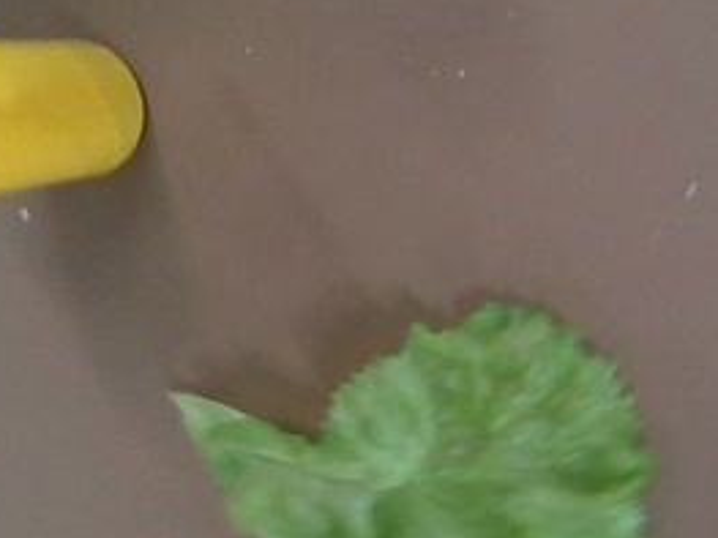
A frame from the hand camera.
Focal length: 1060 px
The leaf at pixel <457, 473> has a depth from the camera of 36 cm.
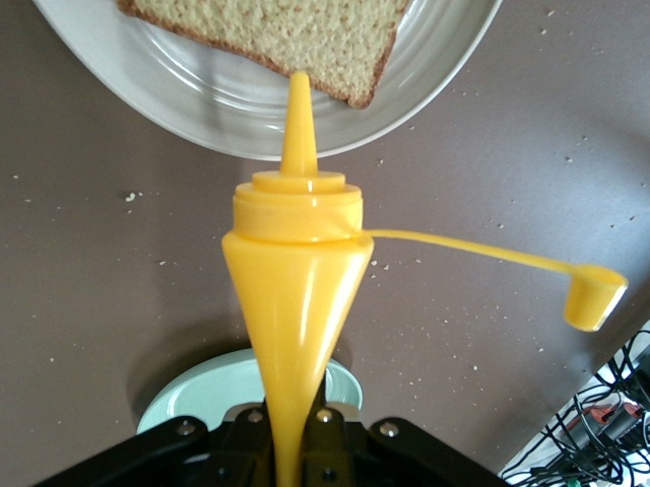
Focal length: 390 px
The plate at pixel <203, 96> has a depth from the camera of 19 cm.
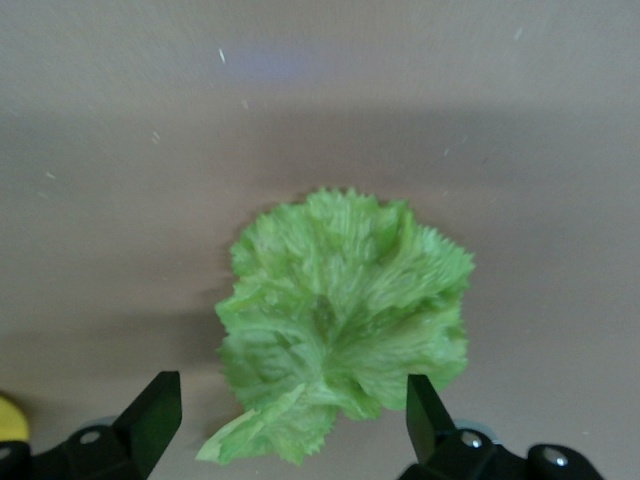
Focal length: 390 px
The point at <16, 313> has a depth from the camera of 17 cm.
